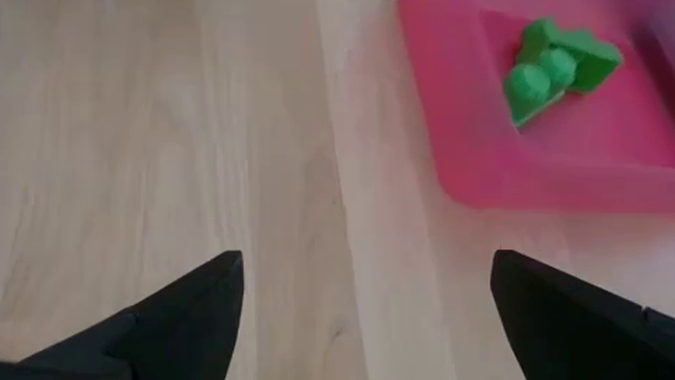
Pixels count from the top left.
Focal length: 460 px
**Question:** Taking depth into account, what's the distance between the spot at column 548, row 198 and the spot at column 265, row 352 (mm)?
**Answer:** 166

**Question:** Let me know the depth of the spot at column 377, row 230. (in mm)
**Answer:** 222

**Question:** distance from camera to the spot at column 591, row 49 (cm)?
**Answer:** 30

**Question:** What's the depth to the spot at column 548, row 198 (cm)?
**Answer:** 24

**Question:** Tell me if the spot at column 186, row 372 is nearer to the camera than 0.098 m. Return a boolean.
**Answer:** true

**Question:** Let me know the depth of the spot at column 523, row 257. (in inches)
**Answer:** 4

